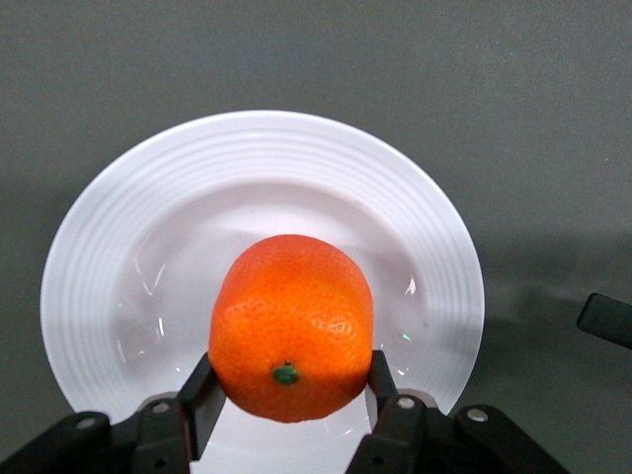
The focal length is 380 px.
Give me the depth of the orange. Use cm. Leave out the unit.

12.9

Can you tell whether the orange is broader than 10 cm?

No

